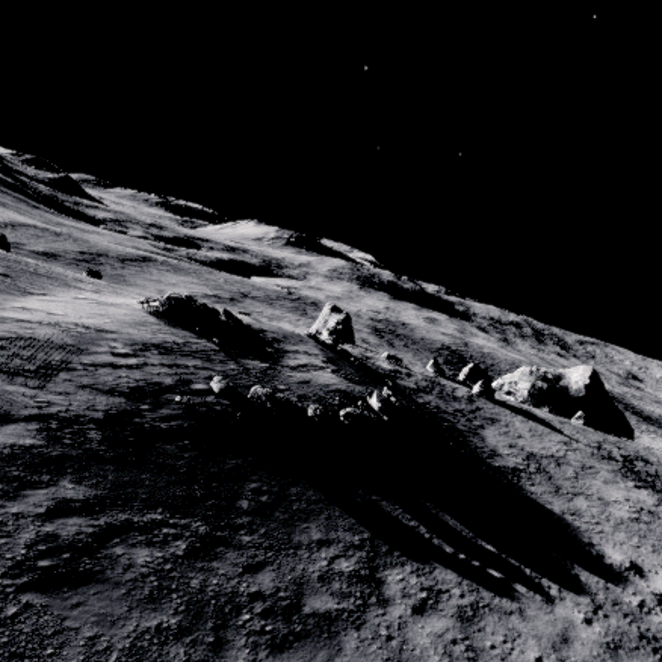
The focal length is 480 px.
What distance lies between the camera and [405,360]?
69.8m

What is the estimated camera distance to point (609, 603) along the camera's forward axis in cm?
1476

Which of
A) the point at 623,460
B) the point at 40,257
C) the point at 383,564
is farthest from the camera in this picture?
the point at 40,257

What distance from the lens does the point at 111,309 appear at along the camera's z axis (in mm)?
21699

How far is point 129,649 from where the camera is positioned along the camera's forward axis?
7.30m

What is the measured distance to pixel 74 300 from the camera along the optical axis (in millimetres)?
21626

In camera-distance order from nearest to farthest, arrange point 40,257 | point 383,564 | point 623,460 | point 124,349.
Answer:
1. point 383,564
2. point 124,349
3. point 623,460
4. point 40,257

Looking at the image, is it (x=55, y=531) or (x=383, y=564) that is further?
(x=383, y=564)

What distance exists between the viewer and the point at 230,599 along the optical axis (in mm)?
9318

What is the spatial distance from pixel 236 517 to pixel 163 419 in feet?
14.4

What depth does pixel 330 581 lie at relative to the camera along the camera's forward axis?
36.5 feet

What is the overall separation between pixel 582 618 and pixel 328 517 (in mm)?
7574

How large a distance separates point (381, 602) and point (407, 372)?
26.4 m

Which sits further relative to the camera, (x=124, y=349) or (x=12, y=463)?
(x=124, y=349)

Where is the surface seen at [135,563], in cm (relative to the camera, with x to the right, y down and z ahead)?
(-371, 440, 901)

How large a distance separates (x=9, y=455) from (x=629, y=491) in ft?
97.6

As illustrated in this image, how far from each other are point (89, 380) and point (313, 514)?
27.0 feet

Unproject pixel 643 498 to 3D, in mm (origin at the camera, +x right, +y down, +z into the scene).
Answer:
(17275, 9310, 27027)

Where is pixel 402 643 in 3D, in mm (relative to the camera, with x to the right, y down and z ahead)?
(1496, 6562, 10079)

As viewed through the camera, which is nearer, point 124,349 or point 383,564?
point 383,564

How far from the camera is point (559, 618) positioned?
13.1m

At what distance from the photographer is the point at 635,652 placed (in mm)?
12735

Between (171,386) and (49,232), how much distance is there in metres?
76.3
